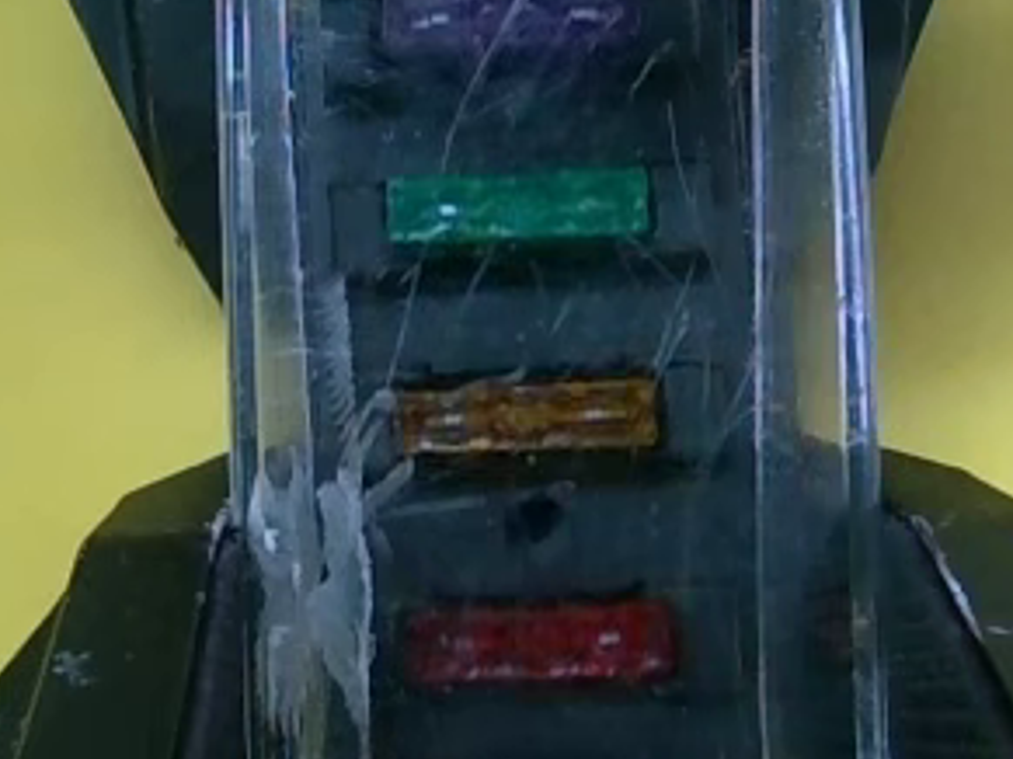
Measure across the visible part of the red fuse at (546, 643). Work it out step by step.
True span ≈ 1.8 cm
Edges: (405, 646), (673, 641)
Span in the image = sqrt((673 - 405)^2 + (646 - 641)^2) = 268 px
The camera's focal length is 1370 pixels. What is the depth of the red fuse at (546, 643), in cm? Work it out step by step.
Distance = focal length * true span / span in the image = 1370 * 1.8 / 268 = 9.2 cm
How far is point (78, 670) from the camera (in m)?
0.07
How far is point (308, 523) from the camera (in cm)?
9.1
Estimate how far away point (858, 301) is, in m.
0.09
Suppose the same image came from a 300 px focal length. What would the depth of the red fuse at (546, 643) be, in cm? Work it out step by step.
Distance = focal length * true span / span in the image = 300 * 1.8 / 268 = 2.0 cm
